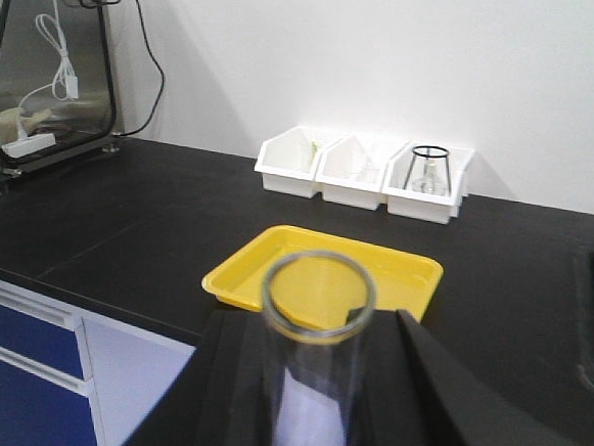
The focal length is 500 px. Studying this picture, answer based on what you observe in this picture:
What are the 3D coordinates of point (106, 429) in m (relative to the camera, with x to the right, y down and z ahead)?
(-0.376, 0.409, 1.029)

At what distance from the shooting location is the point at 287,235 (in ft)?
3.183

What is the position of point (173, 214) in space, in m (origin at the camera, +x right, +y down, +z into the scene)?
(-0.269, -0.019, 1.109)

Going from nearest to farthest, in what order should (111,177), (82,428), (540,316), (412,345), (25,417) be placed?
(412,345), (540,316), (82,428), (25,417), (111,177)

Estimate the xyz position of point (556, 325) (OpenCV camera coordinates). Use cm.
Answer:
(38.6, 15.3, 75.3)

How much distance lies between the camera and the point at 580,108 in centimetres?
107.0

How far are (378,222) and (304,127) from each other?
422mm

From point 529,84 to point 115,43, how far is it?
1.174 meters

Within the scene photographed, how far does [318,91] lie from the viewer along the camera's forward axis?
4.319ft

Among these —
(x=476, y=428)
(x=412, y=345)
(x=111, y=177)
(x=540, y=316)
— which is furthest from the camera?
(x=111, y=177)

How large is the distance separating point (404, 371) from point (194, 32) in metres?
1.462

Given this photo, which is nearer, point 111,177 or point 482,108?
point 482,108

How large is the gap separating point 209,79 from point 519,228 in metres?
0.922

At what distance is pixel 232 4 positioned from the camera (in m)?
1.333

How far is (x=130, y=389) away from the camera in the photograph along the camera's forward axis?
951mm

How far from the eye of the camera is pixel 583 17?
1.009m

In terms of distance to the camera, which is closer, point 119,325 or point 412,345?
point 412,345

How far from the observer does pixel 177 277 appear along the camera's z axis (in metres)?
0.868

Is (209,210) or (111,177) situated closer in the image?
(209,210)

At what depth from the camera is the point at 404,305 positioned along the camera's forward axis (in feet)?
2.599

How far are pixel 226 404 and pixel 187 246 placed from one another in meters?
0.906

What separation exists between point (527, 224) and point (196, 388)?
111.1 cm

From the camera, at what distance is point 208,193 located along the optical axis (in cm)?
121.6
